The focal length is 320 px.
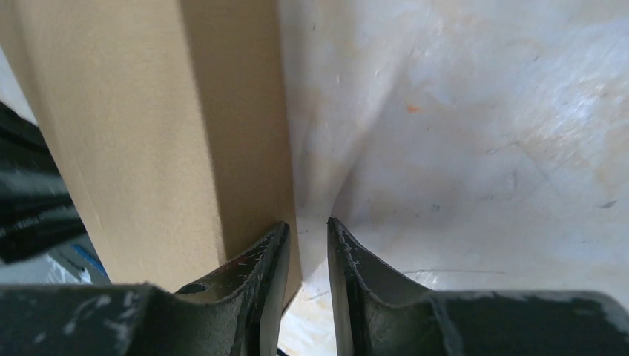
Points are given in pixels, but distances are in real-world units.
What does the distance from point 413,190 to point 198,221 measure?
0.276 ft

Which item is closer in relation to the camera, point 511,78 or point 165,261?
point 511,78

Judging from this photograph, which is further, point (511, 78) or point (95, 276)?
point (95, 276)

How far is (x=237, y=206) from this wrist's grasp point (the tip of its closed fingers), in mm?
38

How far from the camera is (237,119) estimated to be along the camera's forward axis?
0.116 metres

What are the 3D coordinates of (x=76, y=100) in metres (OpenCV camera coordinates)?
(-0.098, -0.033, 0.131)

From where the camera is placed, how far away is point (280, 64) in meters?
0.128

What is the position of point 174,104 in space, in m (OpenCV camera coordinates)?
(-0.046, -0.025, 0.106)

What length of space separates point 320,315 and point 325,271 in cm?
3.5

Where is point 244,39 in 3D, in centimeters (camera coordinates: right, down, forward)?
(-2.4, -4.8, 11.0)

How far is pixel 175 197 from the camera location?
0.125 meters

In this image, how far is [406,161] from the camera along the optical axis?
12.2cm

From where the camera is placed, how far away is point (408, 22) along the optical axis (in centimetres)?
10.2

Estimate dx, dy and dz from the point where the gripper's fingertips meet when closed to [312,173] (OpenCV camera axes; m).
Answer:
(0.003, -0.023, -0.004)

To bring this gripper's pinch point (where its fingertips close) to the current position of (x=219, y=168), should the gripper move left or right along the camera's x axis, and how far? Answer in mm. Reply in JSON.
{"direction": "left", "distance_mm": 29}

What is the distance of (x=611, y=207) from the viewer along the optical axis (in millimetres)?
97

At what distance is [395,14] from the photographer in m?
0.103

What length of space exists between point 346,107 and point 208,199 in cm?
6.2

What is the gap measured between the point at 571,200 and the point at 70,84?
18.8cm

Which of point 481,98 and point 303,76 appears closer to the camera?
point 481,98

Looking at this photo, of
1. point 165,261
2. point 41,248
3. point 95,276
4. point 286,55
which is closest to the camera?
point 286,55

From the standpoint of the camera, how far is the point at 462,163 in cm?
11.3

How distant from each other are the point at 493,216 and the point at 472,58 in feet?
0.183

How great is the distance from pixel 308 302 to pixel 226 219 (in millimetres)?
91

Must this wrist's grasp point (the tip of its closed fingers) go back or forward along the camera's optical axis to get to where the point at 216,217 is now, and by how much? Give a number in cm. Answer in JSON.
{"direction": "back", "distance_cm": 3.2}

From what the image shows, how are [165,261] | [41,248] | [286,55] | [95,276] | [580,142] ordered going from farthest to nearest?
[95,276]
[41,248]
[165,261]
[286,55]
[580,142]

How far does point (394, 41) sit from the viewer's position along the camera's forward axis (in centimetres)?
10.6
